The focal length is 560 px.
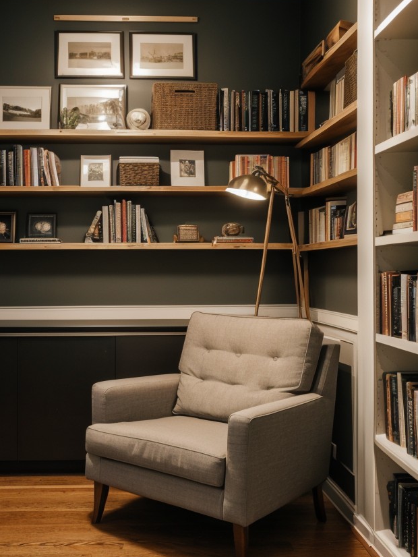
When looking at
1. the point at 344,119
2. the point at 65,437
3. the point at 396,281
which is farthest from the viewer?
the point at 65,437

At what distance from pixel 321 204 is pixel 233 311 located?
2.88 ft

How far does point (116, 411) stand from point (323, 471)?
0.96 meters

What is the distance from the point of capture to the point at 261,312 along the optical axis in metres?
3.62

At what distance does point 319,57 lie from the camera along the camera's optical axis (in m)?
2.97

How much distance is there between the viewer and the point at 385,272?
7.04ft

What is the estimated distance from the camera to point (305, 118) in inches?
133

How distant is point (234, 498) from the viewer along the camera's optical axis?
80.1 inches

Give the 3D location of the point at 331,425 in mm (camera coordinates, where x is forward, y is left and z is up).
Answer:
(2481, -539, -649)

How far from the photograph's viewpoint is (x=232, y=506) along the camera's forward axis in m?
2.04

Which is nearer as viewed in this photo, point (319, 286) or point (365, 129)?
point (365, 129)

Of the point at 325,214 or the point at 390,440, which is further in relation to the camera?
the point at 325,214

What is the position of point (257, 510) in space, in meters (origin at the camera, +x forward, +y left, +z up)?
(2.08, -0.18, -0.86)

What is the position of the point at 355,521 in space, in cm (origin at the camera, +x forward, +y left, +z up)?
(245, -64, -106)

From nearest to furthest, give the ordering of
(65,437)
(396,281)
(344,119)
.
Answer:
(396,281), (344,119), (65,437)

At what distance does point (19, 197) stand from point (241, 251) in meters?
1.45

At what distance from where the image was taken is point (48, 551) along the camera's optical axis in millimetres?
2217

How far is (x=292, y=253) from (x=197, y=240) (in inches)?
23.1

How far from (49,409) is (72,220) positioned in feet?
3.89

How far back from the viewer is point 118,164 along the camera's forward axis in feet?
11.0

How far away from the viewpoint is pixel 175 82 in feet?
11.2

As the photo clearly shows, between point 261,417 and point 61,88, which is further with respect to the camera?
point 61,88

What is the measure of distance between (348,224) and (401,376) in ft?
2.88
